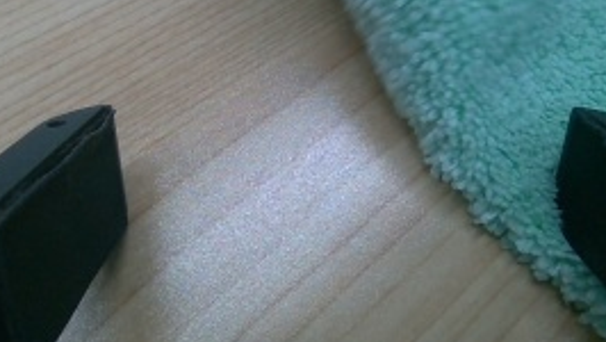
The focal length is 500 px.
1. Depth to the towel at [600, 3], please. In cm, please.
Somewhere near 10.5 cm.
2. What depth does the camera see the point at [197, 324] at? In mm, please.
Somewhere near 93 mm.
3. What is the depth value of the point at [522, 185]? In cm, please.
Roughly 8.9 cm.
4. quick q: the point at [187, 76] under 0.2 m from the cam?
Yes.
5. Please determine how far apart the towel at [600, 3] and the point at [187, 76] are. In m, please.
Roughly 0.093 m.
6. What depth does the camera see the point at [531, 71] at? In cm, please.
It's roughly 9.8 cm from the lens.
